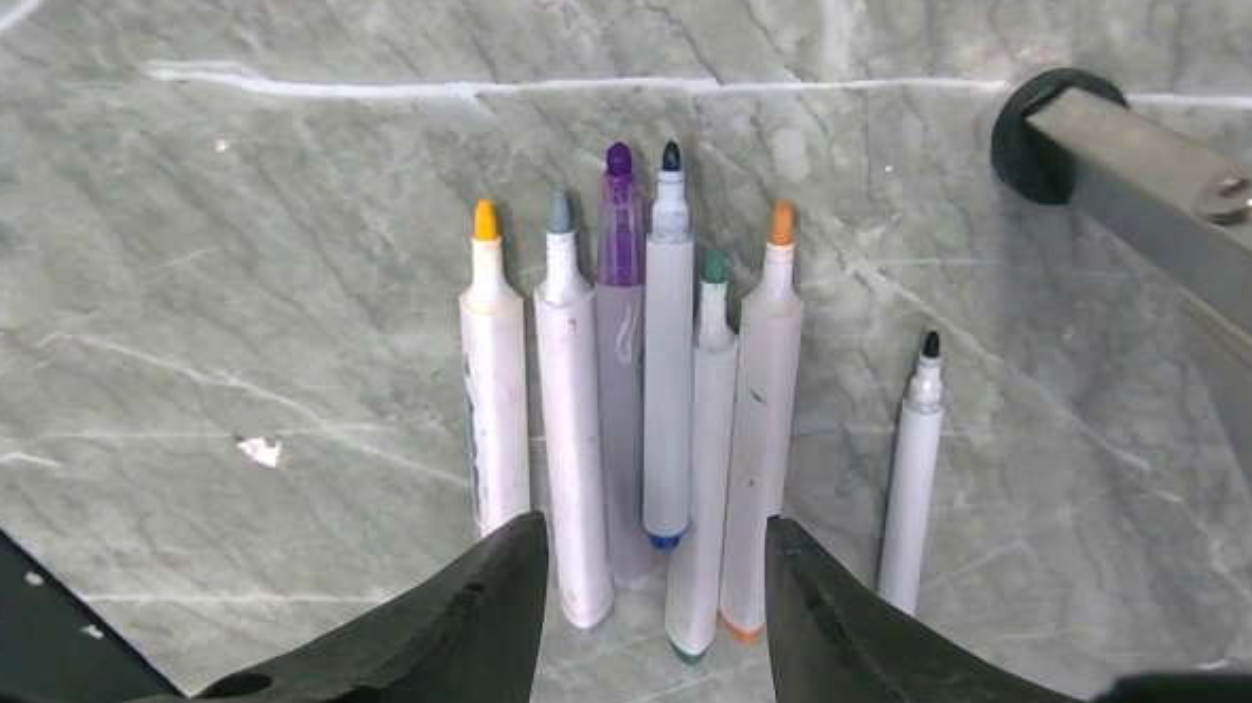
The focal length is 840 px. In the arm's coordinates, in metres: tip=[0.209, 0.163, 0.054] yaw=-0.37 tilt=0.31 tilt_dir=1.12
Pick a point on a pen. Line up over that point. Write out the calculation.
Pen: pixel (668, 409)
Spot straight below the gripper: (653, 440)
Offset right in the image ≈ 0.003 m
Offset up in the image ≈ 0.008 m
Image right, in the arm's axes = (cos(yaw), sin(yaw)) = (cos(-0.37), sin(-0.37)) = (0.932, -0.362)
Image up, in the arm's axes = (-sin(yaw), cos(yaw)) = (0.362, 0.932)
Move = offset right × image right + offset up × image up = 0.003 × (0.932, -0.362) + 0.008 × (0.362, 0.932) = (0.006, 0.006) m
Target = tip + move = (0.209, 0.163) + (0.006, 0.006) = (0.215, 0.169) m
Length of the move = √(0.006² + 0.006²) = 0.008 m
Lined up to begin with (within 0.02 m)? 0.008 < 0.02, so yes
